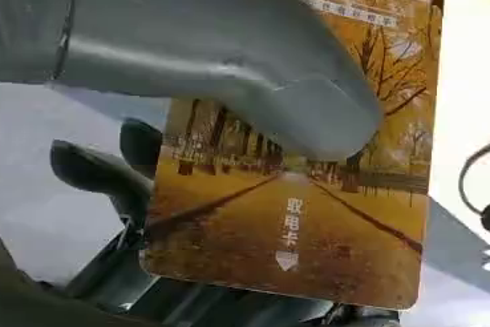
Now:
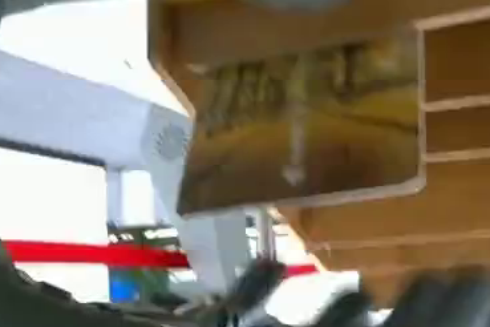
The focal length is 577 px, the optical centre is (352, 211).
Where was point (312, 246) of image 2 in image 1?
out of view
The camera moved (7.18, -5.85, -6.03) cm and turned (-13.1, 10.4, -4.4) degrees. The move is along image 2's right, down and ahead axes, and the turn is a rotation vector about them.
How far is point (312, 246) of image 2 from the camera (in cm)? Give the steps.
Same point in image 1: out of view, so can't triangulate
Estimated depth ≈ 22.7 cm
